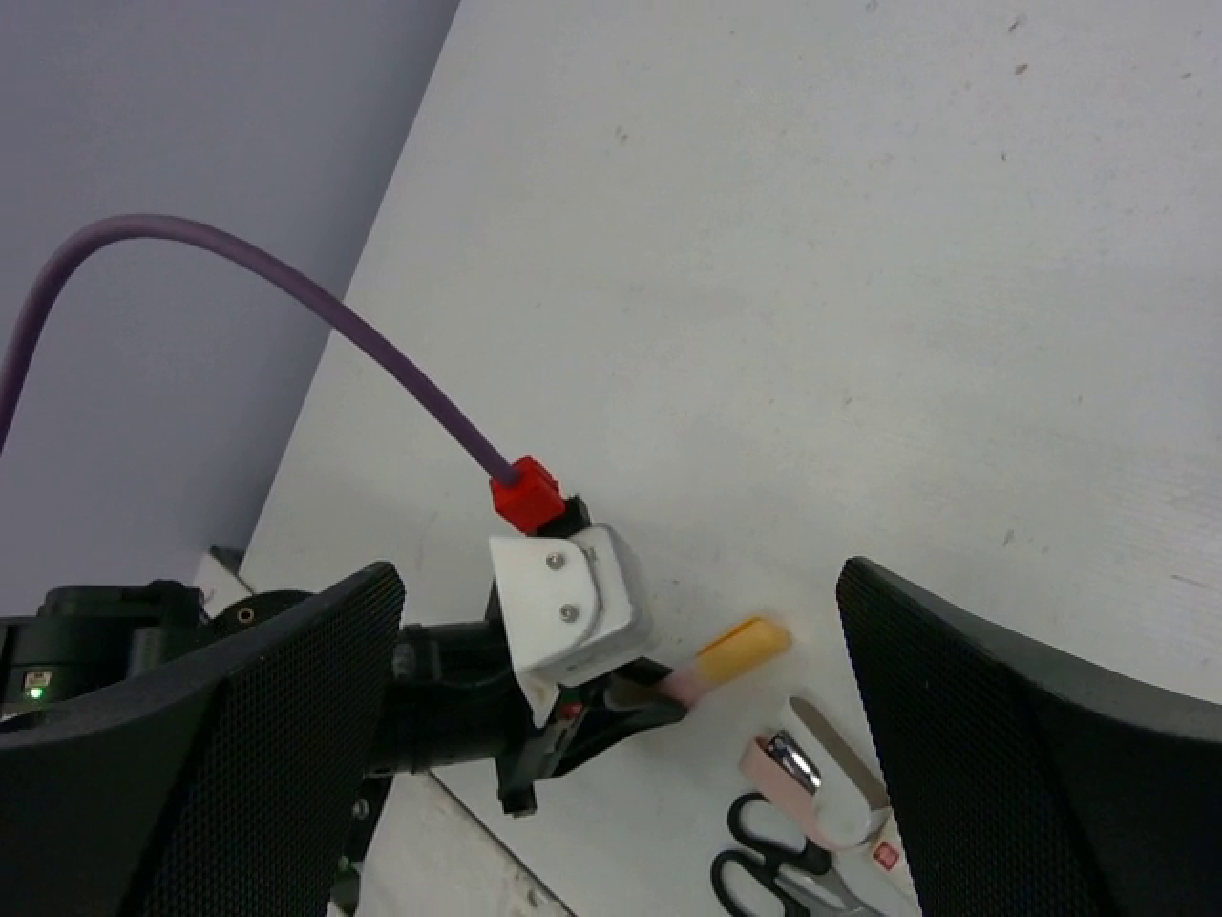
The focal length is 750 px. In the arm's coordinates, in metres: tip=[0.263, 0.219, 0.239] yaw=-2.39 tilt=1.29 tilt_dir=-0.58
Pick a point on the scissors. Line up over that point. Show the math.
Scissors: pixel (783, 868)
Spot straight below the gripper: (963, 649)
Error right in the picture ≈ -0.090 m
Error up in the picture ≈ -0.093 m
Picture right, in the arm's axes = (cos(yaw), sin(yaw)) = (cos(-2.39), sin(-2.39)) = (-0.731, -0.683)
Picture up, in the arm's axes = (-sin(yaw), cos(yaw)) = (0.683, -0.731)
Move = error right × picture right + error up × picture up = -0.090 × (-0.731, -0.683) + (-0.093) × (0.683, -0.731) = (0.002, 0.129) m
Goal = tip + move = (0.263, 0.219) + (0.002, 0.129) = (0.265, 0.348) m
Length of the move = √(0.002² + 0.129²) = 0.129 m
Lined up before moving (within 0.02 m)? 0.129 ≥ 0.02, so no
